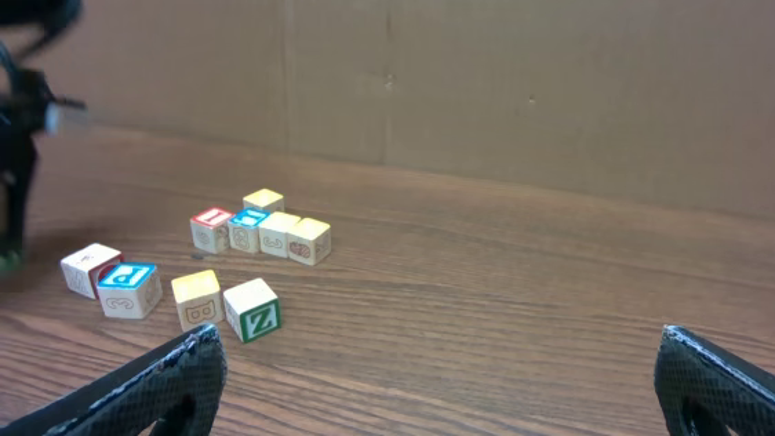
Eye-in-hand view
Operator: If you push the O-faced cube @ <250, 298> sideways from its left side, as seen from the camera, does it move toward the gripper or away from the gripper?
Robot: Toward the gripper
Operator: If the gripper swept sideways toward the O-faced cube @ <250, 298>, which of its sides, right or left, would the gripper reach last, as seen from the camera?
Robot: Left
